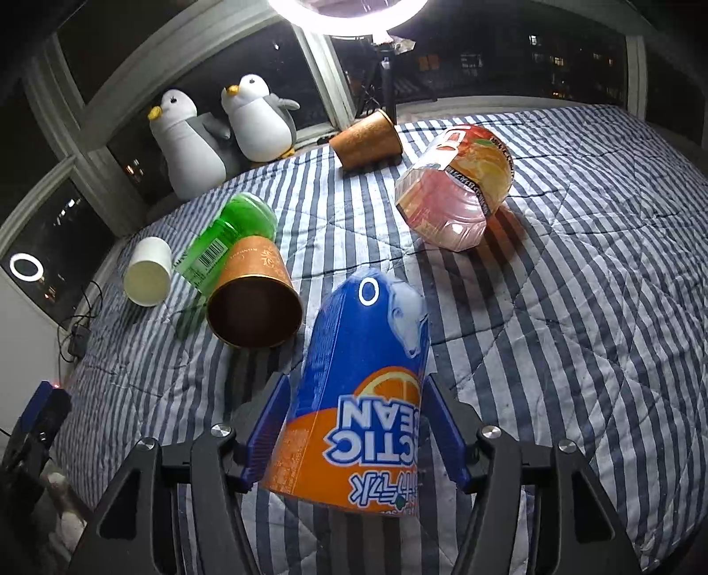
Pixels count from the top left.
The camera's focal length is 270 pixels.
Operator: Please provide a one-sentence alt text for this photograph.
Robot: A robotic gripper is positioned around a blue and orange container on striped fabric, with cups, bottles and two penguin toys beyond it.
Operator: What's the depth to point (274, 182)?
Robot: Around 0.419 m.
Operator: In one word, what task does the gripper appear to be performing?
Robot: Grasping
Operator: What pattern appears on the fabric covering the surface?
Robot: Dark and white stripes
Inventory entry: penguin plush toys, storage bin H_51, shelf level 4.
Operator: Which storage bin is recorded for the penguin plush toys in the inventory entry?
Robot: The penguin plush toys are recorded in storage bin H_51.
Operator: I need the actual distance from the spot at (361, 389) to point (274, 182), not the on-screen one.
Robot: Around 0.431 m.
